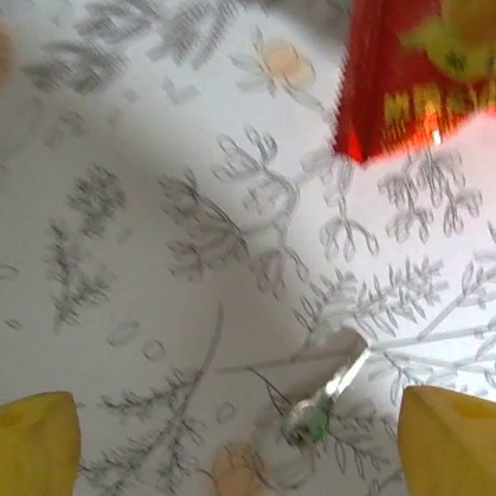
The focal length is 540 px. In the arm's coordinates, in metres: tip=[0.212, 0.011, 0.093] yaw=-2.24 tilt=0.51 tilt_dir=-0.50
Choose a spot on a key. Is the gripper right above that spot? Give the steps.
Key: at (324, 400)
Going straight down, the gripper lands at: (261, 338)
Error right in the picture ≈ 0.021 m
Error up in the picture ≈ -0.019 m
Picture right, in the arm's axes = (cos(yaw), sin(yaw)) = (cos(-2.24), sin(-2.24)) = (-0.620, -0.784)
Picture up, in the arm's axes = (-sin(yaw), cos(yaw)) = (0.784, -0.620)
Move = error right × picture right + error up × picture up = 0.021 × (-0.620, -0.784) + (-0.019) × (0.784, -0.620) = (-0.028, -0.005) m
Goal = tip + move = (0.212, 0.011) + (-0.028, -0.005) = (0.184, 0.006) m
Distance to move = √((-0.028)² + (-0.005)²) = 0.028 m
Lined up (within 0.02 m)? 0.028 ≥ 0.02, so no
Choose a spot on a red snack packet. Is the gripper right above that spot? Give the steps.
Red snack packet: at (493, 45)
Going straight down, the gripper lands at: (261, 338)
Error right in the picture ≈ 0.059 m
Error up in the picture ≈ 0.076 m
Picture right, in the arm's axes = (cos(yaw), sin(yaw)) = (cos(-2.24), sin(-2.24)) = (-0.620, -0.784)
Picture up, in the arm's axes = (-sin(yaw), cos(yaw)) = (0.784, -0.620)
Move = error right × picture right + error up × picture up = 0.059 × (-0.620, -0.784) + 0.076 × (0.784, -0.620) = (0.023, -0.093) m
Goal = tip + move = (0.212, 0.011) + (0.023, -0.093) = (0.235, -0.082) m
Distance to move = √(0.023² + (-0.093)²) = 0.096 m
Lined up (within 0.02 m)? 0.096 ≥ 0.02, so no
